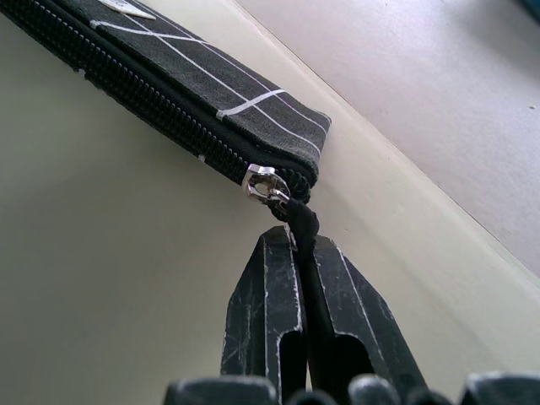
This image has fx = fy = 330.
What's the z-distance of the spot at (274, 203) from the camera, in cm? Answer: 9.0
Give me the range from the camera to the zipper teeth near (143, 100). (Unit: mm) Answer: 87
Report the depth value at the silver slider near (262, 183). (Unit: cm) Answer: 8.9
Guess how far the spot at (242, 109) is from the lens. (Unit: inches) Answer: 4.1
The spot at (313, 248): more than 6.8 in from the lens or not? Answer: no
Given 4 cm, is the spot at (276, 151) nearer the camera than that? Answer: no
